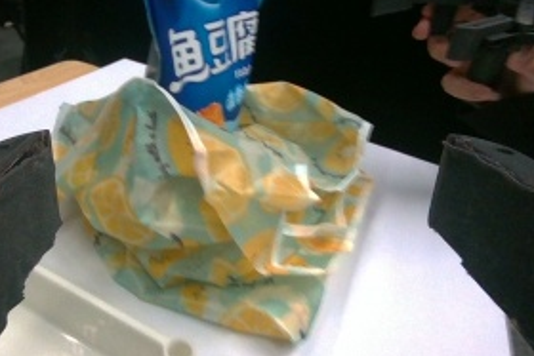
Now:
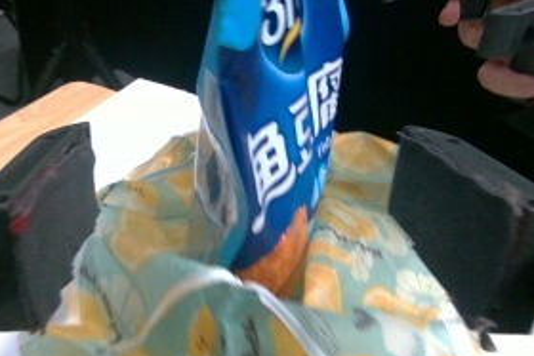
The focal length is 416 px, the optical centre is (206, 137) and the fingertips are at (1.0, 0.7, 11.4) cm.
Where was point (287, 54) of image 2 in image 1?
out of view
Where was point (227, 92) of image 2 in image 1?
out of view
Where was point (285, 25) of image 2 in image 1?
out of view
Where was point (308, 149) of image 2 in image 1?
[221, 61]
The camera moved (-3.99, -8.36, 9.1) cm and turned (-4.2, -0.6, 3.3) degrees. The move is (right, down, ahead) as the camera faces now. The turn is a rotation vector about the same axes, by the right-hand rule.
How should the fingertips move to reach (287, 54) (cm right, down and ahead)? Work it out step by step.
Match in image 1: out of view, so can't triangulate
Depth ≈ 17.6 cm
Right of the camera = (x - centre x) · depth / focal length = (287 - 206) · 17.6 / 416 = 3.4 cm
Down from the camera = (y - centre y) · depth / focal length = (54 - 137) · 17.6 / 416 = -3.5 cm
From the fingertips = (right, down, depth) - fingertips = (3.4, -3.5, 17.6) - (1.0, 0.7, 11.4) = (2.4, -4.2, 6.2) cm
Between the fingers? no
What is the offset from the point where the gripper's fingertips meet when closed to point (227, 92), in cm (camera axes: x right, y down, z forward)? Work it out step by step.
Match in image 1: out of view, so can't triangulate
Depth ≈ 13.4 cm
Right of the camera = (x - centre x) · depth / focal length = (227 - 206) · 13.4 / 416 = 0.7 cm
Down from the camera = (y - centre y) · depth / focal length = (92 - 137) · 13.4 / 416 = -1.4 cm
From the fingertips = (right, down, depth) - fingertips = (0.7, -1.4, 13.4) - (1.0, 0.7, 11.4) = (-0.3, -2.1, 2.0) cm
Between the fingers? no
